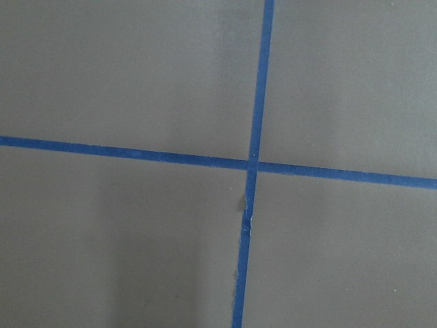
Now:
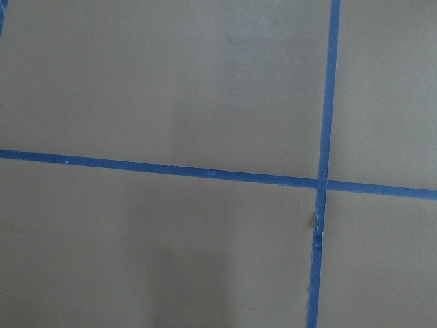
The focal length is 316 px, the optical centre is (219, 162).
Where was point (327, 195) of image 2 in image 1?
[257, 177]
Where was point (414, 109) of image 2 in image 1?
[351, 87]
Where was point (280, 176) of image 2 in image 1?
[209, 157]
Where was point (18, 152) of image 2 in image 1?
out of view
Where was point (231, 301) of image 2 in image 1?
[155, 288]
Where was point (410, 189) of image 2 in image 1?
[344, 171]
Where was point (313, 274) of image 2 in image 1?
[240, 259]
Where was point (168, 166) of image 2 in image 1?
[90, 146]
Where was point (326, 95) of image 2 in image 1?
[259, 71]
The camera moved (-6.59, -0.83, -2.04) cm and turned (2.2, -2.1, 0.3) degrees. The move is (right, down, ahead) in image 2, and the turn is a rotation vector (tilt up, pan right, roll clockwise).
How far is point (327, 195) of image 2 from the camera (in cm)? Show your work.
In image 1: (257, 177)
Lens distortion: small
Without the rotation = (257, 177) rotated by (-2.2, 2.1, -0.3) degrees = (269, 189)
Shift in x = 269 - 327 = -58 px
Pixels from centre = 269 - 219 = 50 px
Depth = (focal length × move right - pixels from centre × move ahead) / shift = (316 × (-6.59) - 50 × (-2.04)) / (-58) = (-2082.44 - (-102)) / (-58) = -1980.44 / (-58) = 34.1 cm
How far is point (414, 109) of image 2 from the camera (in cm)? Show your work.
In image 1: (351, 87)
Lens distortion: small
Without the rotation = (351, 87) rotated by (-2.2, 2.1, -0.3) degrees = (363, 98)
Shift in x = 363 - 414 = -51 px
Pixels from centre = 363 - 219 = 144 px
Depth = (focal length × move right - pixels from centre × move ahead) / shift = (316 × (-6.59) - 144 × (-2.04)) / (-51) = (-2082.44 - (-293.76)) / (-51) = -1788.68 / (-51) = 35.1 cm
